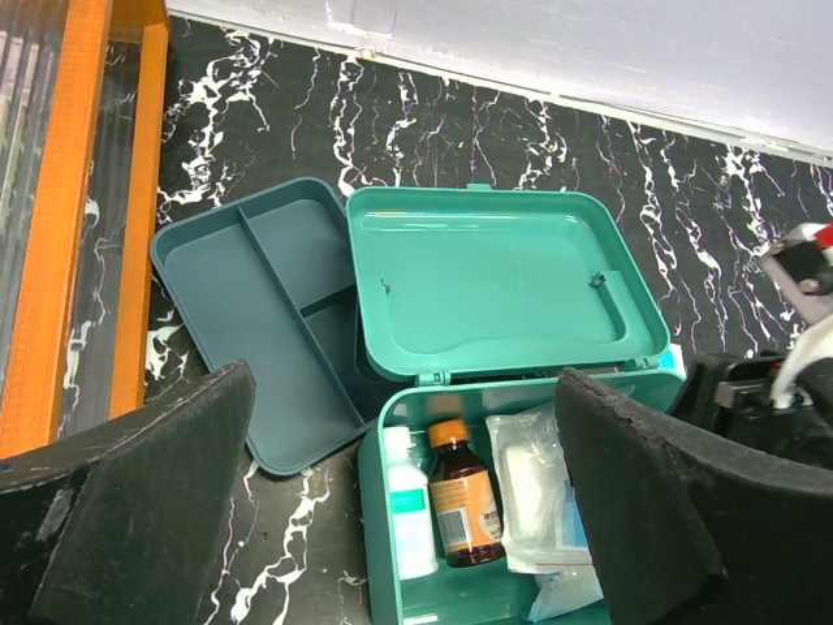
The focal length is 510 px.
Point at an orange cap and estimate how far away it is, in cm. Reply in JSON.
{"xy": [452, 430], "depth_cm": 37.7}
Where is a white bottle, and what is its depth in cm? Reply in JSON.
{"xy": [406, 481], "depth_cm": 34.8}
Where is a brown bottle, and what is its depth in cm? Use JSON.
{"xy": [461, 487], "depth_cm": 35.4}
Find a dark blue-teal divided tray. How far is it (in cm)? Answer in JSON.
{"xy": [255, 272], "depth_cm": 42.1}
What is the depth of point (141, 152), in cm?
42.0
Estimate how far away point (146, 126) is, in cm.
43.0
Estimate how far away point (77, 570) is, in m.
0.072
